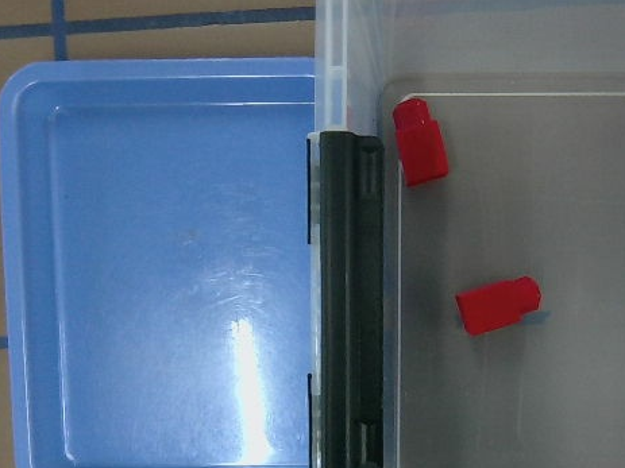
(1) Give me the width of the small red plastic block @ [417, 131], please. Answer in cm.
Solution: 3.1
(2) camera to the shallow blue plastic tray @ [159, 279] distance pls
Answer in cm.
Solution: 48.7
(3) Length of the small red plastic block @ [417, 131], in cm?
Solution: 6.0
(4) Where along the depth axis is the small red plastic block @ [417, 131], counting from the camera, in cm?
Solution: 43.5
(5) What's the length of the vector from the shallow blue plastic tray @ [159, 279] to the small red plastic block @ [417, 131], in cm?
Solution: 22.7
